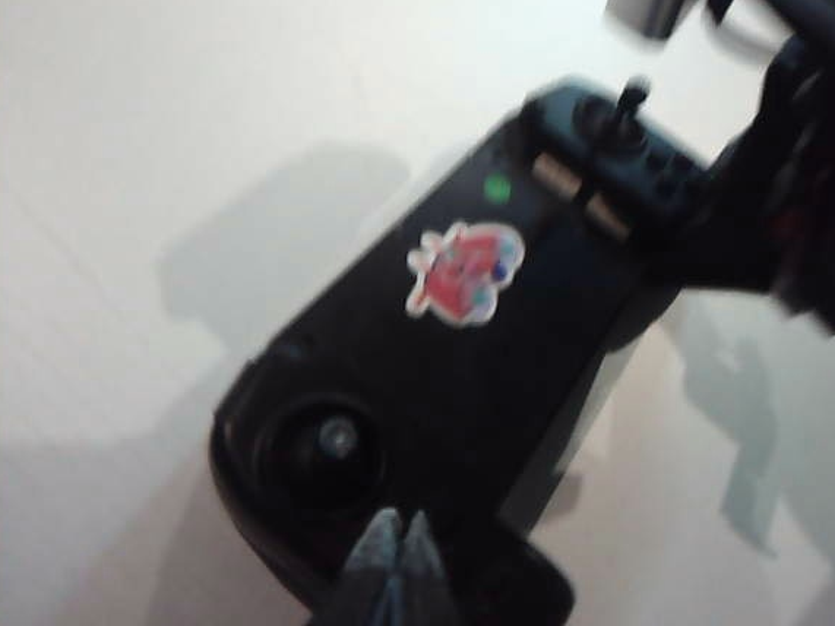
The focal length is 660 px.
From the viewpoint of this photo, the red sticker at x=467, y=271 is 8.7 inches away.
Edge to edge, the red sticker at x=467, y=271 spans 1.4 inches.
